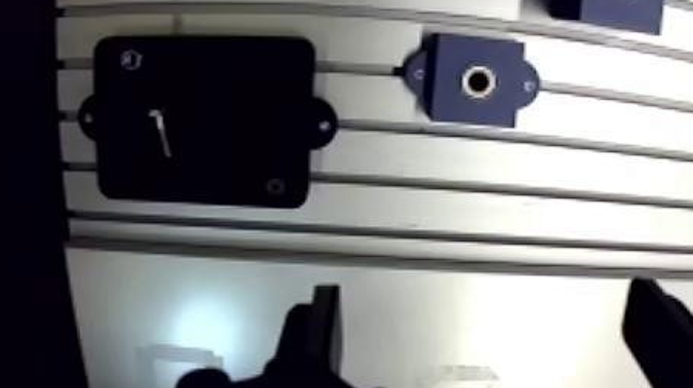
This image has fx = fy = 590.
Please give distance of the point at x=644, y=147 from the point at x=435, y=279. Give it in centimeters. Roughly is fine. Answer: Approximately 24 cm
If you measured straight from the point at x=473, y=150 to the point at x=456, y=264 with a ruler, what would you get (centimeters)? Roughly is fine. Answer: Approximately 11 cm
Estimate the camera's range to the point at x=456, y=264. Give it in centimeters. Roughly is fine. Answer: Approximately 56 cm
Estimate depth: the point at x=644, y=147. Give it in centimeters. Roughly is fine. Answer: Approximately 52 cm
Let me know the depth of the point at x=88, y=230. Give it in centimeters. Roughly is fine. Answer: Approximately 56 cm
How far does the camera sit from the point at x=473, y=150 (centimeters)? Roughly is fine. Answer: Approximately 53 cm
How far off is the point at x=435, y=279 from whoever took this picture (centimeters)? Roughly is fine. Answer: Approximately 55 cm
From the camera, how far is the point at x=217, y=17 (centimeters)? Roughly is fine. Answer: Approximately 49 cm
